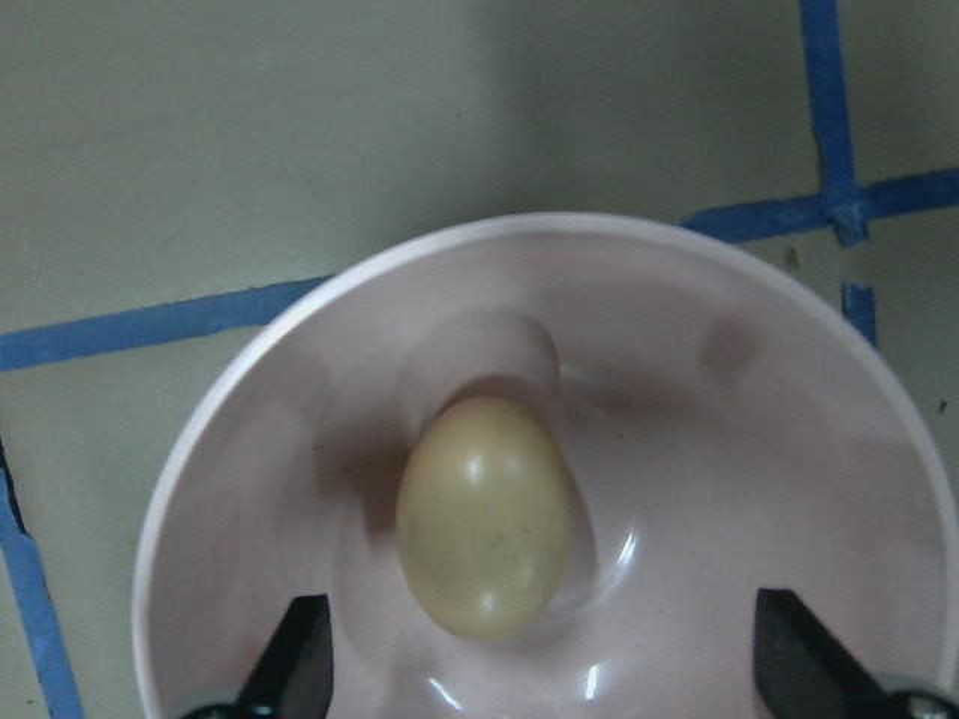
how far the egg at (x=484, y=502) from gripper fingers 0.029 m
